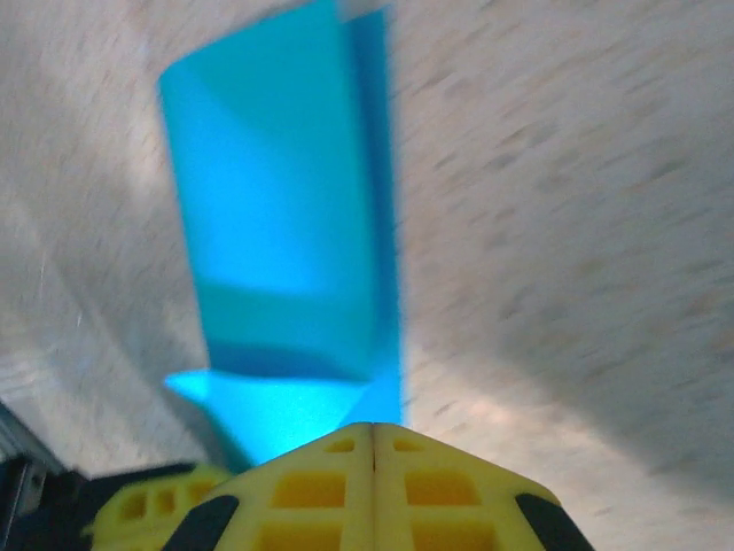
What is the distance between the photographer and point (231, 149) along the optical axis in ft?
0.50

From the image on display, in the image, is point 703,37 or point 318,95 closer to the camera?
point 703,37

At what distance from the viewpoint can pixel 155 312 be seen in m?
0.22

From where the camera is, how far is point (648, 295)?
88 millimetres

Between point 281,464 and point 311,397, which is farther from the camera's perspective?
point 311,397

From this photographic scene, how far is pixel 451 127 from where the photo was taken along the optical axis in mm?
108

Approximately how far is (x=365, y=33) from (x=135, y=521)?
0.17 metres

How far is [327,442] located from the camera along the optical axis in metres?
0.08

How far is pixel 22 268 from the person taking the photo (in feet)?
1.17

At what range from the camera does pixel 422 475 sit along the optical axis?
71 millimetres

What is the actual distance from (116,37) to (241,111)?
109mm

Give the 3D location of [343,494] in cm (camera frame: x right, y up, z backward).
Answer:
(-0.4, -3.4, -7.2)

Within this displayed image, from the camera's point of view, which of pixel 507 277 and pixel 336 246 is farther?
pixel 336 246

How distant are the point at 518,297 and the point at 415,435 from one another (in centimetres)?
4.2

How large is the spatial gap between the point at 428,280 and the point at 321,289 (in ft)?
0.13

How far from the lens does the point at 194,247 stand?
7.08 inches

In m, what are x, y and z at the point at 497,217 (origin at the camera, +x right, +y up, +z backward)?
(0.030, 0.015, -0.105)

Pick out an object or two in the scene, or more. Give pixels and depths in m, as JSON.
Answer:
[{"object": "paper", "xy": [287, 196], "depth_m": 0.143}]
